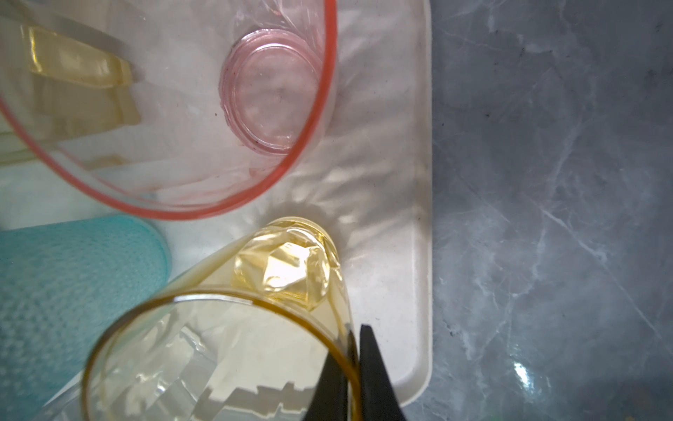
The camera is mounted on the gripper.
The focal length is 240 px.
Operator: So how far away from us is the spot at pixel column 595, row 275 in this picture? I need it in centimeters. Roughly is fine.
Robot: 16
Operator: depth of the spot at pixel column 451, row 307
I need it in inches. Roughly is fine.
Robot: 7
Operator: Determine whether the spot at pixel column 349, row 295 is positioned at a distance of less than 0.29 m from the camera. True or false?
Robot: true
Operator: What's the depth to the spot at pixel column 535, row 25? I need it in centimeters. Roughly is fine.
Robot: 13
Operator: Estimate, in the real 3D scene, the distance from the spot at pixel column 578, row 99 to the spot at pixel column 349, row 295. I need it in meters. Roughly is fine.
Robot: 0.18
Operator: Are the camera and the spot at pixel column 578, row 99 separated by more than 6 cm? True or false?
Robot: true
